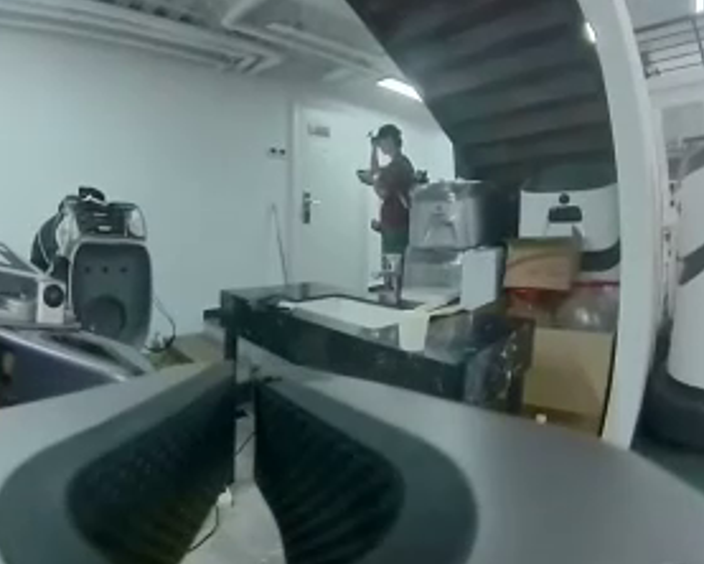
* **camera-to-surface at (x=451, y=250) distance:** 2.43 m
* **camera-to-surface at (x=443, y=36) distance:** 2.24 m
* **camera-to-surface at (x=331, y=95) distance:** 3.85 m
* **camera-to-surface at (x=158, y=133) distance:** 2.54 m
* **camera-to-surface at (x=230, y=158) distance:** 3.05 m
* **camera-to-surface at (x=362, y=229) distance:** 4.37 m
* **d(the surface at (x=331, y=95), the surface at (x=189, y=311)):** 2.69 m
